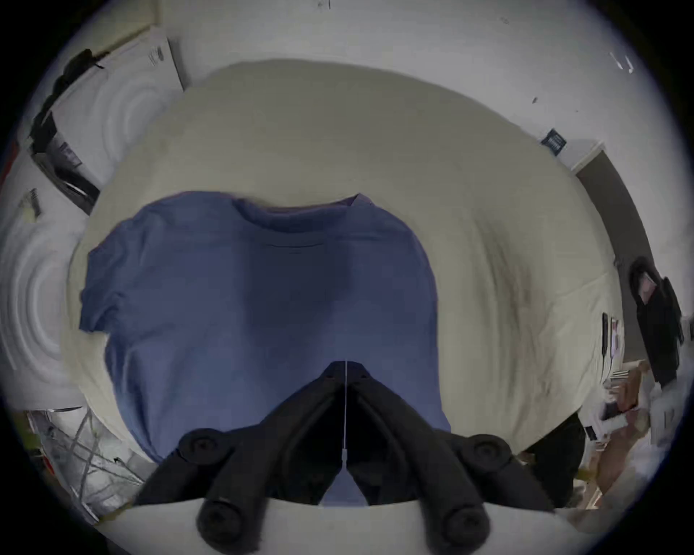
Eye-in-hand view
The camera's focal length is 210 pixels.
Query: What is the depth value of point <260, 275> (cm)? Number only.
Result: 20.9
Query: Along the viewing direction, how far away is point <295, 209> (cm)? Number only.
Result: 24.0
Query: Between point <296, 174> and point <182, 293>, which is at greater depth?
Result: point <296, 174>
